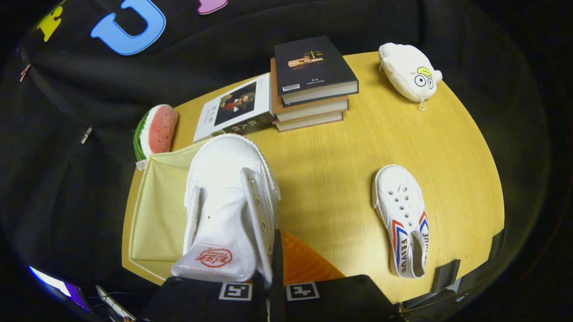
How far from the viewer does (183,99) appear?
75.7 centimetres

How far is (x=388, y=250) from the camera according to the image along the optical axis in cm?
27.5

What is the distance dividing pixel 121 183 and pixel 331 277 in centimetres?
124.0

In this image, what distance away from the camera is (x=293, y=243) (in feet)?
0.410

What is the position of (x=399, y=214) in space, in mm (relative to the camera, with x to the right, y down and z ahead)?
(183, 98, 262)

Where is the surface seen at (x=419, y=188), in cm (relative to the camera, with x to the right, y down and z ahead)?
(23.6, 5.5, 27.9)

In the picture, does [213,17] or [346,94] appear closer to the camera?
[346,94]

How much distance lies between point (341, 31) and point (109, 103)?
1129mm

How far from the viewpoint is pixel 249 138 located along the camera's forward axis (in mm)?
502

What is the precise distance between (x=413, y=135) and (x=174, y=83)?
88.6 centimetres

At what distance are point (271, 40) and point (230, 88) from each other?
266 mm

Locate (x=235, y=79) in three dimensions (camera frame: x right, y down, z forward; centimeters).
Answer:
(-21.0, -39.4, 72.9)

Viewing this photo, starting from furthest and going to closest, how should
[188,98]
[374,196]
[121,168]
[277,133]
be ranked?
1. [121,168]
2. [188,98]
3. [277,133]
4. [374,196]

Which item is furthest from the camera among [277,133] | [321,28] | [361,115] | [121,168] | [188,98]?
[121,168]

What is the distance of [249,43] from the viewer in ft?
1.922

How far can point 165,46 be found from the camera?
50.1cm

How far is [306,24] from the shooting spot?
1.744 ft

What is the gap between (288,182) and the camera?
40.6 cm

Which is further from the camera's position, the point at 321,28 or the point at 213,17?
the point at 321,28

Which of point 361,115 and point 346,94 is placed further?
point 361,115

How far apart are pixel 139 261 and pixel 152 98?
804 mm

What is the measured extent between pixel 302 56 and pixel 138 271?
0.889 metres

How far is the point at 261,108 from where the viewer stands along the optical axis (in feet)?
1.415
